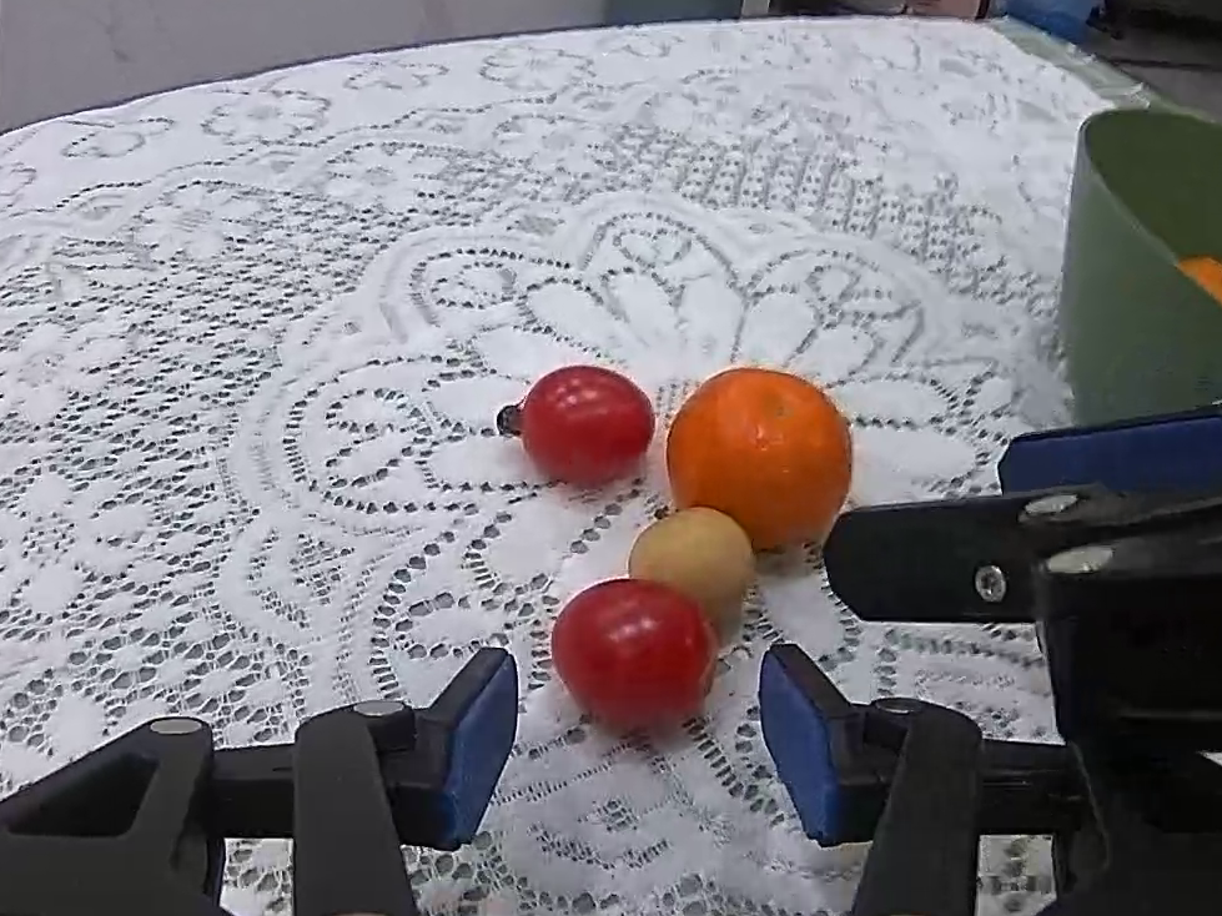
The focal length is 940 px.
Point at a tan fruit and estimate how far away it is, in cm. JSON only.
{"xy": [697, 550], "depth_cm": 19.3}
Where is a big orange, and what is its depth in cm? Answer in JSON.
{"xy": [759, 443], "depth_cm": 20.5}
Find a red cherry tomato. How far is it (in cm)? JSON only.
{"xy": [634, 647], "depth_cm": 17.3}
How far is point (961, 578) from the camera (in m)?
0.123
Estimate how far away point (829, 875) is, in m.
0.165
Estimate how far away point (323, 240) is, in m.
0.311
